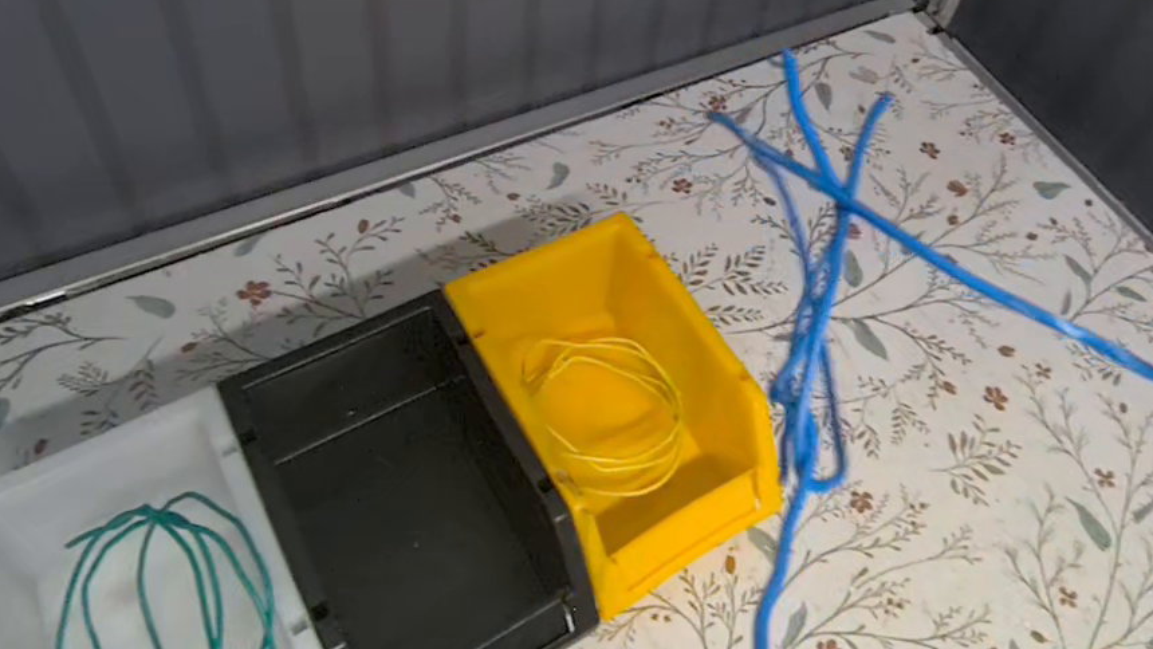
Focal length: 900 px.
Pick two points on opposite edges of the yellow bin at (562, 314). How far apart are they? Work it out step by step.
Physical size ≈ 18.2 cm
Edges: (554, 240), (704, 551)
Size in the image = √((704 - 554)² + (551 - 240)²) = 345 px
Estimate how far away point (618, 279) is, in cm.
56.3
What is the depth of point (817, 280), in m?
0.637
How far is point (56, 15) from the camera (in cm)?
47.3
